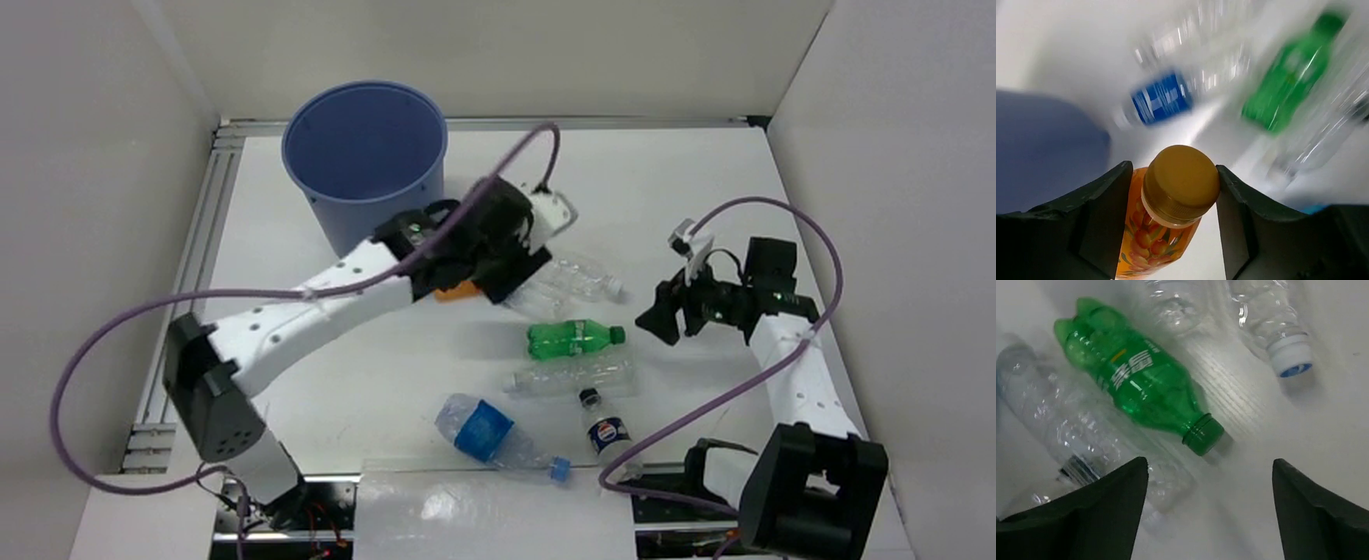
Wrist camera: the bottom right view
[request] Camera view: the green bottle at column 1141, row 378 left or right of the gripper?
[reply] The green bottle at column 1141, row 378? left.
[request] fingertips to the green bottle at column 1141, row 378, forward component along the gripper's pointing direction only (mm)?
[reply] 87 mm or so.
